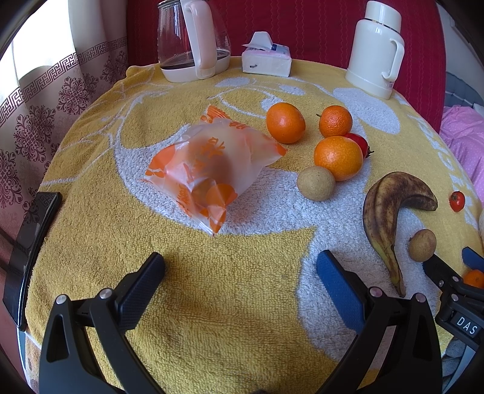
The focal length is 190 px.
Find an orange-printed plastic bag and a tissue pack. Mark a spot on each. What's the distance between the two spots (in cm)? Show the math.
Orange-printed plastic bag: at (211, 161), depth ≈ 10.1 cm
Tissue pack: at (266, 58), depth ≈ 26.4 cm
Offset across the image ≈ 24.4 cm
Depth offset = 26.4 - 10.1 = 16.3 cm
Straight-line distance = sqrt(offset across the image^2 + depth offset^2) = sqrt(24.4^2 + 16.3^2) = 29.3 cm
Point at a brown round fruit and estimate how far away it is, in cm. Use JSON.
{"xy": [316, 182], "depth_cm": 11.8}
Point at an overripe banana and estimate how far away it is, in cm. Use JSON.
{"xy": [384, 212], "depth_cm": 10.0}
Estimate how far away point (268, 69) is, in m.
0.283
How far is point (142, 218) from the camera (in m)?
0.126
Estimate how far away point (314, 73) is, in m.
0.313
